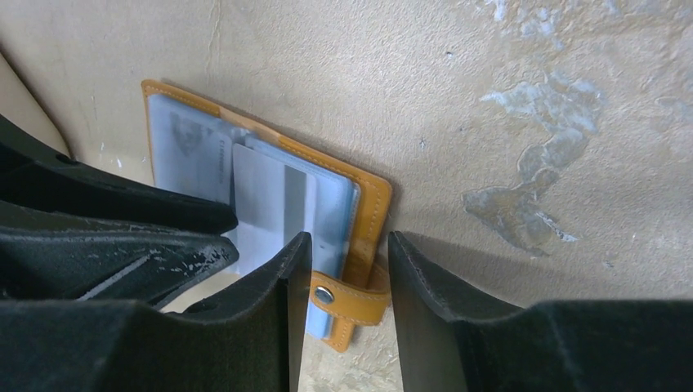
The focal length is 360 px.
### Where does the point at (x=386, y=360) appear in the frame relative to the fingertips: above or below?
Below.

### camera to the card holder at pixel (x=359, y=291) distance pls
15.7 centimetres.

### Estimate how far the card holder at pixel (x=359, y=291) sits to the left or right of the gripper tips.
Right by 0.5 centimetres.

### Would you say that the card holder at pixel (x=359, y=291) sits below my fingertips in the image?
Yes.

